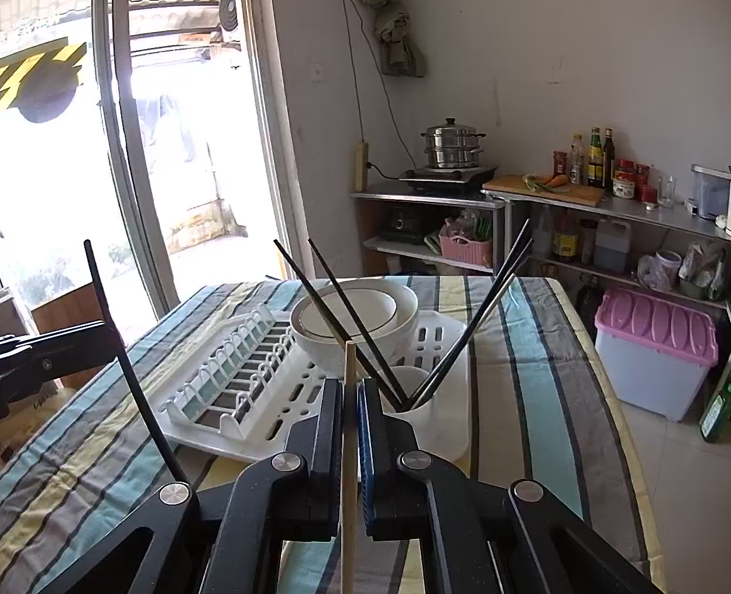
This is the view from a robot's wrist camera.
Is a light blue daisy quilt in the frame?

nope

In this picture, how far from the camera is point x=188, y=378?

~17.6 inches

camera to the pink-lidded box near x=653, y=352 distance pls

~37.0 inches

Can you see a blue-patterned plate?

nope

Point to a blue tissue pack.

can't see any blue tissue pack

